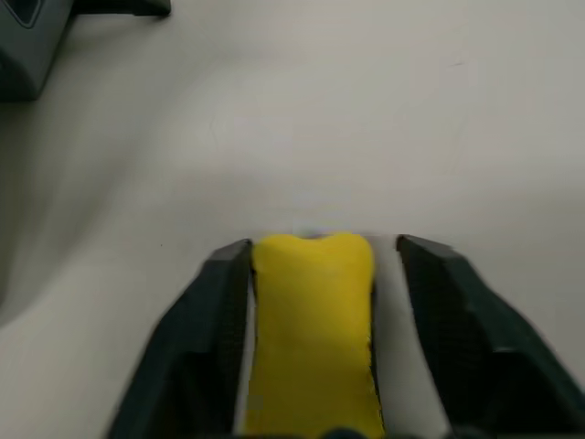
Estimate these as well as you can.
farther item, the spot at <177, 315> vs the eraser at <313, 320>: The eraser at <313, 320>.
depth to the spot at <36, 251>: 0.125 m.
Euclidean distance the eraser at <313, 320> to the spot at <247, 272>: 0.023 m.
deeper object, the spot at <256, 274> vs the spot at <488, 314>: The spot at <256, 274>.
